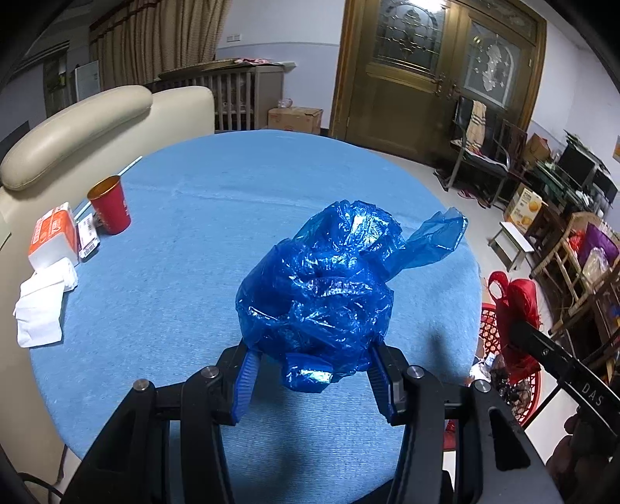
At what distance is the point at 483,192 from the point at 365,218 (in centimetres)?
282.1

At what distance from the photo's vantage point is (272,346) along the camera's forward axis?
88mm

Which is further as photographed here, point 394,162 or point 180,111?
point 394,162

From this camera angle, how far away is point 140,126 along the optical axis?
49.7 centimetres

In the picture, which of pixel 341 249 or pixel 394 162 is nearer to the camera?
pixel 341 249

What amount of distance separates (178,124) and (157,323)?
77.3 cm

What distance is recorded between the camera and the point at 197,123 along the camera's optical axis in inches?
28.94

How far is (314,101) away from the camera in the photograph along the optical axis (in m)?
2.096

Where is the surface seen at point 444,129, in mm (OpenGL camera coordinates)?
(1462, 1481, -1949)

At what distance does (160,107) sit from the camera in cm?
54.1

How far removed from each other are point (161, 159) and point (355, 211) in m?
0.652

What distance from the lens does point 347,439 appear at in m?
0.162

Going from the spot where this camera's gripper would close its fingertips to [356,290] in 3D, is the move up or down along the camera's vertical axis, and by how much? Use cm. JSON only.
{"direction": "up", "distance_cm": 2.6}

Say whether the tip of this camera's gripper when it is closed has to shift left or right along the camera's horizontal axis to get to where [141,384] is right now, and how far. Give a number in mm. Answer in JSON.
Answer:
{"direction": "left", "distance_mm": 59}

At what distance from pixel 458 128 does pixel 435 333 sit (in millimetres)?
2473

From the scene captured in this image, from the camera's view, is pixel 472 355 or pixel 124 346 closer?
pixel 124 346

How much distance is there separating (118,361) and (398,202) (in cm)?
50.2

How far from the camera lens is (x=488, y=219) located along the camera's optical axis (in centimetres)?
167.5

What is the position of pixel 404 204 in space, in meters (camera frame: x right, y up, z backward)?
(0.183, 0.119, -0.420)

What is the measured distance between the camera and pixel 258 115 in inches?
69.02

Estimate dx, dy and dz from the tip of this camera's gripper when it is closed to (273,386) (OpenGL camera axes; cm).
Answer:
(-3.2, -7.2, -6.2)

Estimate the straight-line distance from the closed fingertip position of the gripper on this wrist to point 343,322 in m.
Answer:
0.052

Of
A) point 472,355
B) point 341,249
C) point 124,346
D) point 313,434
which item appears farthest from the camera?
point 472,355

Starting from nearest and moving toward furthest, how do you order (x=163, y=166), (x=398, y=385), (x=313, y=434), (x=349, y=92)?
(x=398, y=385) → (x=313, y=434) → (x=163, y=166) → (x=349, y=92)

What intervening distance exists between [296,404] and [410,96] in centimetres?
269.9

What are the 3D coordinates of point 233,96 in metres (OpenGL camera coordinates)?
(-0.661, 1.483, -1.610)

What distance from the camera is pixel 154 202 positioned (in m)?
0.369
